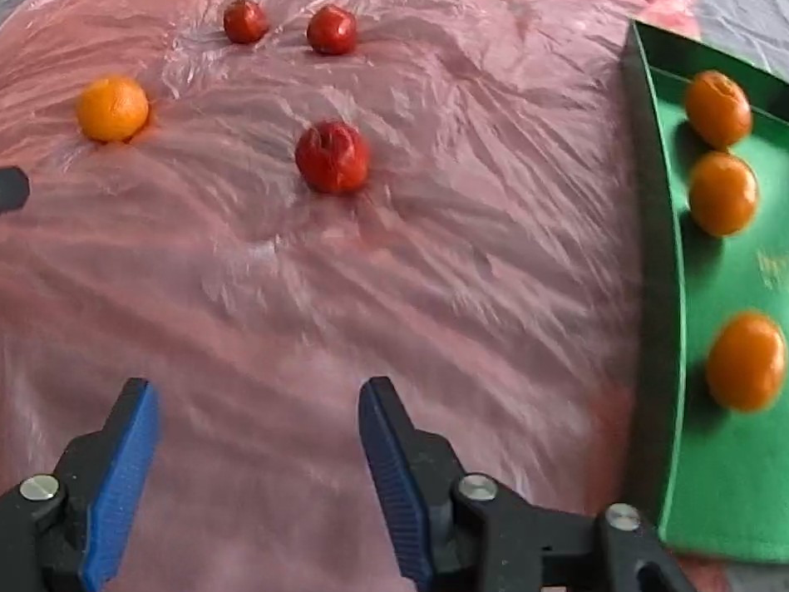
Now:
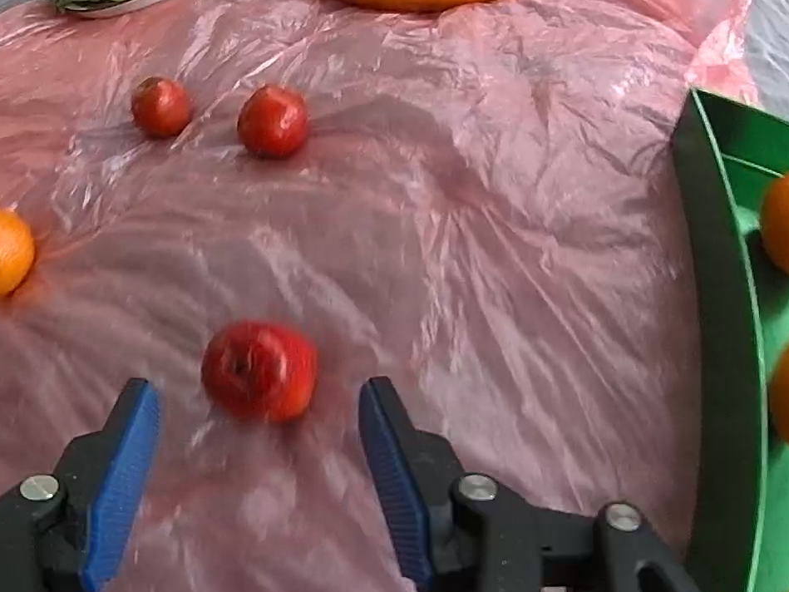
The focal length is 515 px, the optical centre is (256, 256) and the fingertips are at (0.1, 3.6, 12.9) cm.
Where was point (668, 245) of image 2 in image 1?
[608, 113]
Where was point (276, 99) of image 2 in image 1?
[336, 13]
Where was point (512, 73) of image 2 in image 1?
[502, 10]
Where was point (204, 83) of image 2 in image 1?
[275, 10]
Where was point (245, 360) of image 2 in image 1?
[327, 139]
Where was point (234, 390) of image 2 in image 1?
[319, 158]
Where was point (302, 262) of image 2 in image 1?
[356, 106]
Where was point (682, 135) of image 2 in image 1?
[627, 56]
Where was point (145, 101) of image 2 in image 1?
[236, 14]
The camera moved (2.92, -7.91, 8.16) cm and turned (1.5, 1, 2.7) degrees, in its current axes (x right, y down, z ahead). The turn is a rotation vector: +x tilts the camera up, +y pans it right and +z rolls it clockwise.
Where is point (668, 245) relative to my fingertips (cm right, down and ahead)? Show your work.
Same point in image 1: (608, 113)
Lens distortion: too large to triangulate
Depth by eye ≈ 15.1 cm
Right of the camera ≈ 15.9 cm
Down from the camera ≈ -0.4 cm
From the fingertips = (right, down, depth) − fingertips = (15.9, -0.4, 15.1) − (0.1, 3.6, 12.9) = (15.8, -4.0, 2.2) cm
Would the fingertips close on that exact spot? no
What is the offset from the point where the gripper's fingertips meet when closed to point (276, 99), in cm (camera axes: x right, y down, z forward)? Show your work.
Same point in image 1: (336, 13)
Lens distortion: too large to triangulate
Depth by eye ≈ 22.1 cm
Right of the camera ≈ 0.9 cm
Down from the camera ≈ -7.0 cm
From the fingertips = (right, down, depth) − fingertips = (0.9, -7.0, 22.1) − (0.1, 3.6, 12.9) = (0.8, -10.6, 9.2) cm
Would the fingertips close on that exact spot? no
